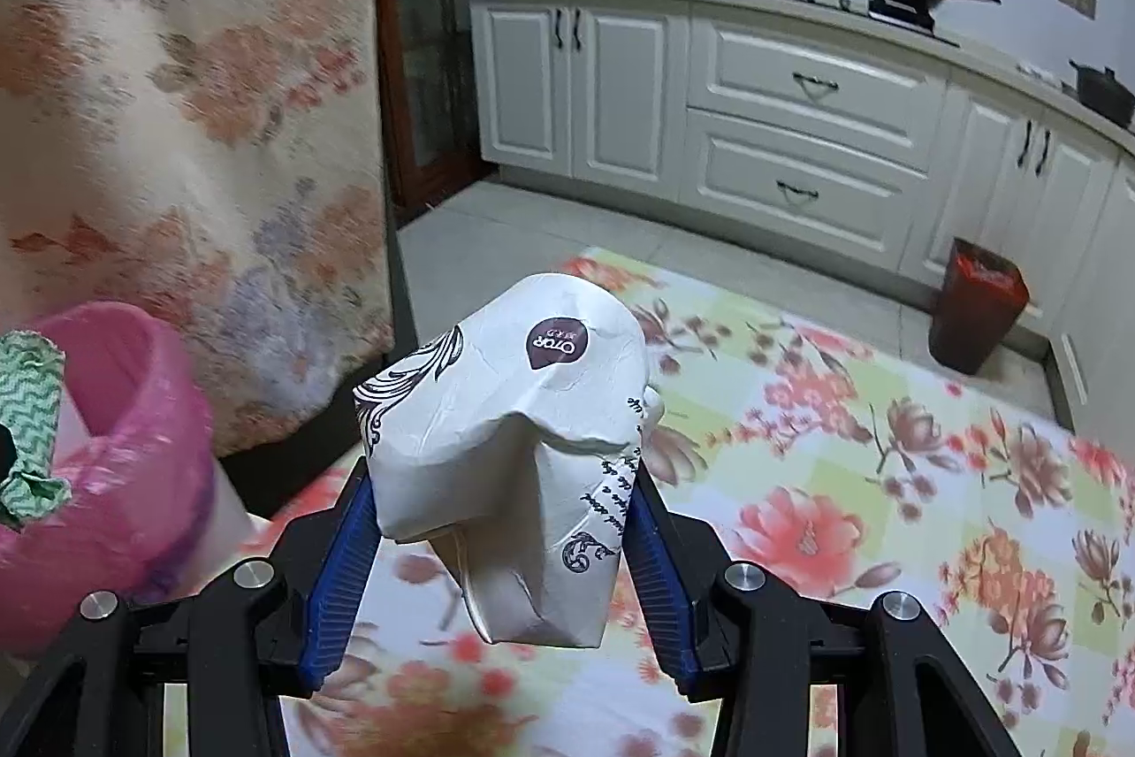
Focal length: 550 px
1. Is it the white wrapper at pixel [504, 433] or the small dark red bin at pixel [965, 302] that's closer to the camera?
the white wrapper
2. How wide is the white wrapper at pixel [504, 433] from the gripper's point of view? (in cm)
5.9 cm
